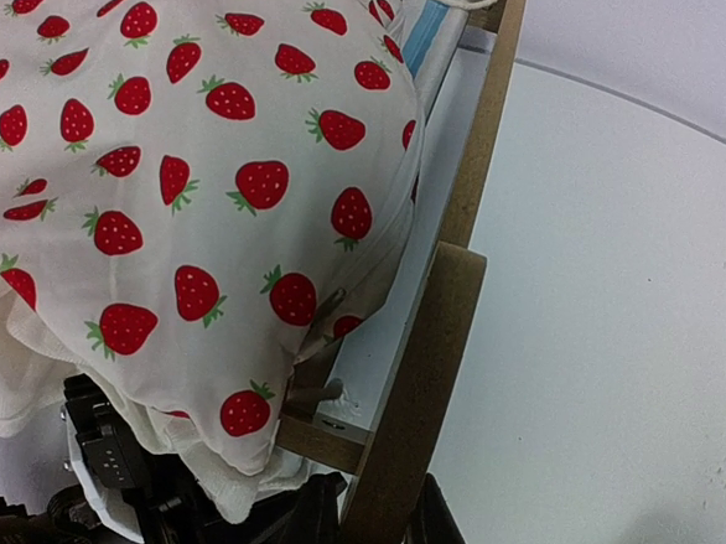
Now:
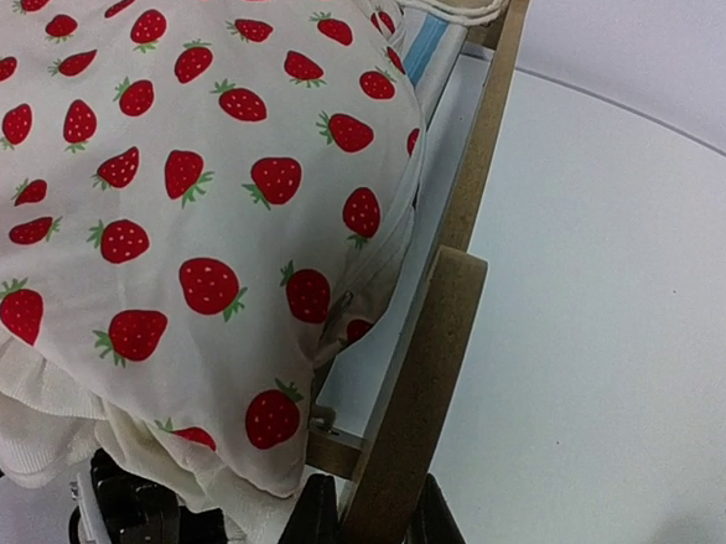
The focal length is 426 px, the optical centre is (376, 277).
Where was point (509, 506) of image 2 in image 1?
[469, 499]
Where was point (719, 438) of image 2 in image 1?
[695, 429]
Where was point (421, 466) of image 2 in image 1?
on the gripper
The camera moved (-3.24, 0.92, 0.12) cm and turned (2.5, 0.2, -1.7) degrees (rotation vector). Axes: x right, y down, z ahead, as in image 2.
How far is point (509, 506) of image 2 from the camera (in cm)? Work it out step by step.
Match in image 1: (469, 499)
Lens distortion: too large to triangulate
Depth ~ 24.8 cm
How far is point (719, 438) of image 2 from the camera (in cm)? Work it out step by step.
Match in image 1: (695, 429)
Lens distortion: too large to triangulate
Depth ~ 27.1 cm
